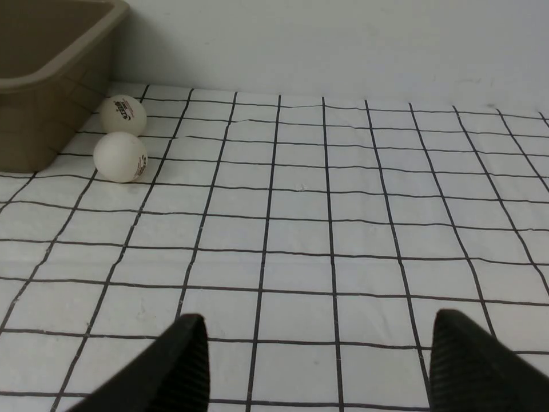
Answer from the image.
is the surface at 115,198 further away than 0.9 metres from cam

no

Where along the depth axis is the surface at 372,71, counting from the camera?

~0.567 metres

The surface at 319,125 — depth?

~0.538 metres

depth of the surface at 244,205

~0.419 metres

Identify whichever of the surface at 278,78 and the surface at 462,266 lies farther from the camera.

the surface at 278,78

Find the distance between the surface at 195,205 and the camera.

~0.416 metres

